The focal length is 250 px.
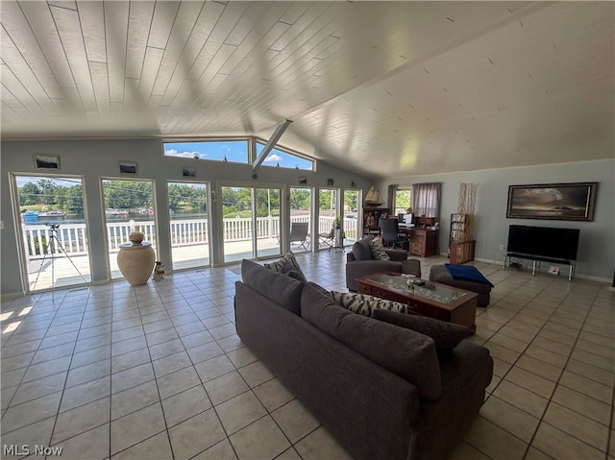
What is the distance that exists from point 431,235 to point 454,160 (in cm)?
208

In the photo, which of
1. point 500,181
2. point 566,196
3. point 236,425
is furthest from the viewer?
point 500,181

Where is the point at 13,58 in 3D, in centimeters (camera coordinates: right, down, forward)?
(-192, -113, 165)

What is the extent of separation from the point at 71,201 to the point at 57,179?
379 millimetres

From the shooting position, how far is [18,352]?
7.76 ft

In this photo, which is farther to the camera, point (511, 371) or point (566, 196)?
point (566, 196)

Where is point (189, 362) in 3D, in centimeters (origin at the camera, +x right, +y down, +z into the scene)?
(-104, 117, 224)

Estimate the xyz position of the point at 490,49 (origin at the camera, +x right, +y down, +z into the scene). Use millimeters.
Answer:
(1732, -1709, 2391)

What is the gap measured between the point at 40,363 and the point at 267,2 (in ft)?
11.1

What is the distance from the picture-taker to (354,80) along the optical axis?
8.82 feet

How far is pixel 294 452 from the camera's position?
4.73ft

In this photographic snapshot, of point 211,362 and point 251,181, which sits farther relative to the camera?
point 251,181

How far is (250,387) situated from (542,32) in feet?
12.4

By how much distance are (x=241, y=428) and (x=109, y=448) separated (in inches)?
29.2

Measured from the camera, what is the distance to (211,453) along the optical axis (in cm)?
143

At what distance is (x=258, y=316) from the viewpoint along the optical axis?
212cm

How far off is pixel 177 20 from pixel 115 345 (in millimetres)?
2838

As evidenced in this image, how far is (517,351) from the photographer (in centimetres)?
240

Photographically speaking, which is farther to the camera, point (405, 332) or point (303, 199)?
point (303, 199)

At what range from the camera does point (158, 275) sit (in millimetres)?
4562

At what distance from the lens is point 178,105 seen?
120 inches

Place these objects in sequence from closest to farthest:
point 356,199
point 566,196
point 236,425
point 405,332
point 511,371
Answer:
point 405,332 → point 236,425 → point 511,371 → point 566,196 → point 356,199

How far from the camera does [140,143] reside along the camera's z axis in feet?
15.1
